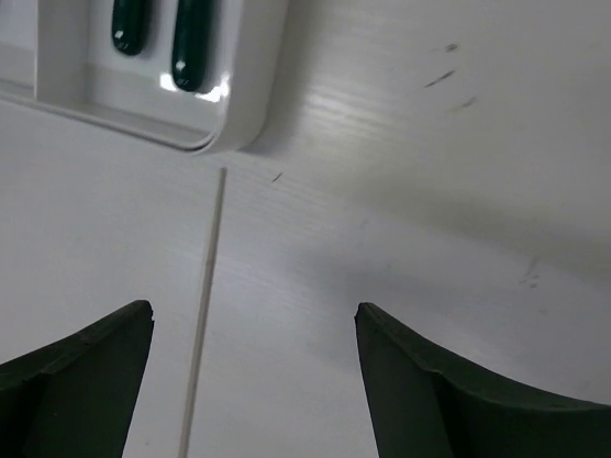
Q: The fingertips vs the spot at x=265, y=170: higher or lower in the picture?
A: lower
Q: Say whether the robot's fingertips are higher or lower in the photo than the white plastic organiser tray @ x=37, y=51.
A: lower
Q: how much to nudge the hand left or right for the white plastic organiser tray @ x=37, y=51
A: left by 10.0 centimeters
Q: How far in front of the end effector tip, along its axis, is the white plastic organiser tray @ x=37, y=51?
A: 11.3 centimeters
